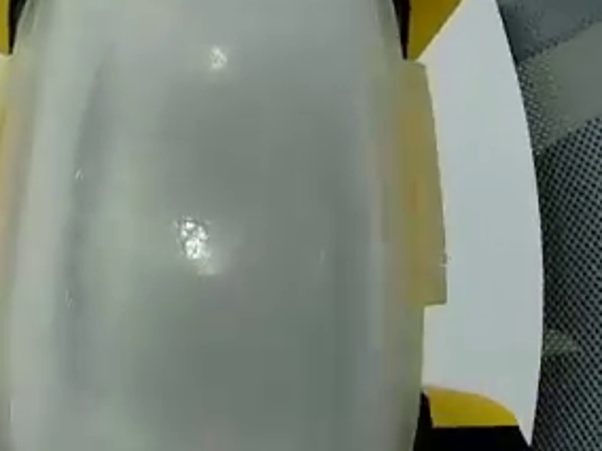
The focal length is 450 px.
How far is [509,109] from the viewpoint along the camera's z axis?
0.208 metres

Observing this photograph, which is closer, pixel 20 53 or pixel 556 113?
pixel 20 53

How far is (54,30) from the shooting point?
0.389ft

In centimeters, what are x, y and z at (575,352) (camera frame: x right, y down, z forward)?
(15.1, 7.0, 20.4)

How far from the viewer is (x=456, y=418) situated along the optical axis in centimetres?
9.5

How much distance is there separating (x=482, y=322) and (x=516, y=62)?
0.154m

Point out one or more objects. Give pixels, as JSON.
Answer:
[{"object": "container", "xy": [196, 233]}]

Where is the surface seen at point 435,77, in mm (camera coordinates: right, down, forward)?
(67, -69, 203)

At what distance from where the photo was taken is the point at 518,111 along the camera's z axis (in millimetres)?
209

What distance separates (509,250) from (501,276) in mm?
13

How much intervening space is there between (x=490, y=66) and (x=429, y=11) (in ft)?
0.389

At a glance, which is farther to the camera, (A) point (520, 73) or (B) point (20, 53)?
(A) point (520, 73)

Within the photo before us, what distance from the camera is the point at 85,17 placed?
124 millimetres

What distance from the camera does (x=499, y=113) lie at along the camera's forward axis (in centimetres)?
20.6

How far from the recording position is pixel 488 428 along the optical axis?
90 millimetres

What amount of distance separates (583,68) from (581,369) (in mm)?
158

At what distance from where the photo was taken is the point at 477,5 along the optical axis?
21.8 cm

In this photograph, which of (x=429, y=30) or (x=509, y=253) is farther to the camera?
(x=509, y=253)
